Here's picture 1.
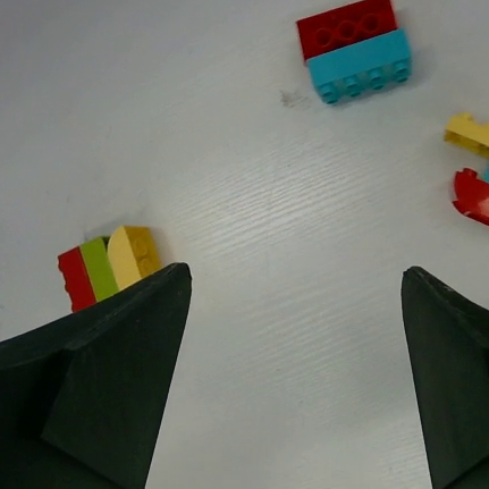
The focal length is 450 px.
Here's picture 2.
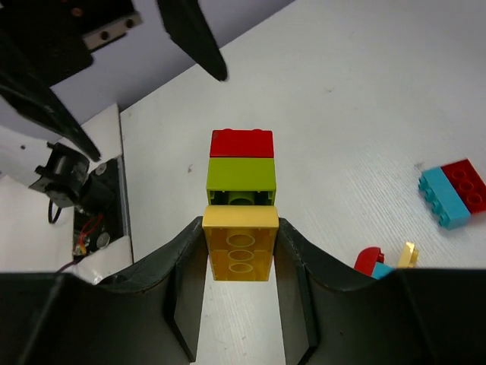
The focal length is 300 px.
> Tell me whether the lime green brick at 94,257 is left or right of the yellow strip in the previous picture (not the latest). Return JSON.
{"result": "left"}
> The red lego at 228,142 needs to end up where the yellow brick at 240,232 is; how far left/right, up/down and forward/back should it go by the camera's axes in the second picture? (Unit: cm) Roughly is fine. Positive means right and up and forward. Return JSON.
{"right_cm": 1, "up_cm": -4, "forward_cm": -2}
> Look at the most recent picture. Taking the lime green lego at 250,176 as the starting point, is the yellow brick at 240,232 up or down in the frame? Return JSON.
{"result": "down"}
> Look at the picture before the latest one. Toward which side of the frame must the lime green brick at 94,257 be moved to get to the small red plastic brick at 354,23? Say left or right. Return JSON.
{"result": "right"}
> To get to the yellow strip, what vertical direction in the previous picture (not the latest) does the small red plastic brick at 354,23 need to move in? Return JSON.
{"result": "down"}
